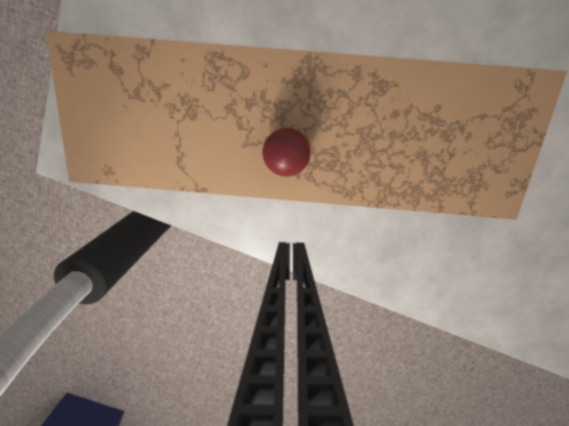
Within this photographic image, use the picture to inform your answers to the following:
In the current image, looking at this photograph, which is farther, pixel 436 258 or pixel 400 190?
pixel 436 258

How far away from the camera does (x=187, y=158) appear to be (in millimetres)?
498

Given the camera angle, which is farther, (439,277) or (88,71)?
(439,277)

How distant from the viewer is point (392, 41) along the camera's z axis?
0.432 m

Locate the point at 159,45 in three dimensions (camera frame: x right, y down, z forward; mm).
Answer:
(-168, -226, 446)

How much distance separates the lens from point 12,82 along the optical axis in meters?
1.283

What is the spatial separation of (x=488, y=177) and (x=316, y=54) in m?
0.306

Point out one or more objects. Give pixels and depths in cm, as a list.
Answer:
- ball (286, 152): 42.2 cm

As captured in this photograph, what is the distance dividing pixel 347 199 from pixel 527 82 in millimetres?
283

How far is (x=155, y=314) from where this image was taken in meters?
1.632

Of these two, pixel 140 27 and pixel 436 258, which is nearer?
pixel 140 27

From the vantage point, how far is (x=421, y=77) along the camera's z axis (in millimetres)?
445

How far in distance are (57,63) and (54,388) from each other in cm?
205.1

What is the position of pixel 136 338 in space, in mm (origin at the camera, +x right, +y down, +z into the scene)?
(-755, 642, 1689)

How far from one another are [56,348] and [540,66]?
2.204 m

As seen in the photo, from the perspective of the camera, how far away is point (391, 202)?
1.665ft

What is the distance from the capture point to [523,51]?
1.409ft

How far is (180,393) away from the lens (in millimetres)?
1807
